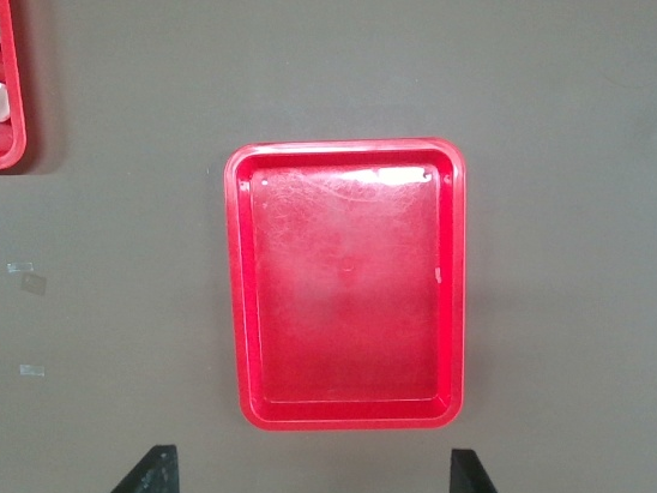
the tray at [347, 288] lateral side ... right
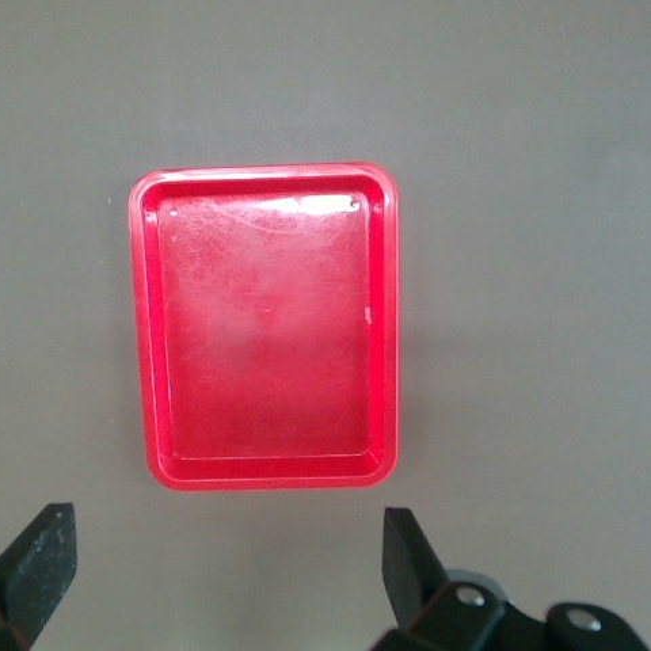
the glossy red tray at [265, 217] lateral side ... right
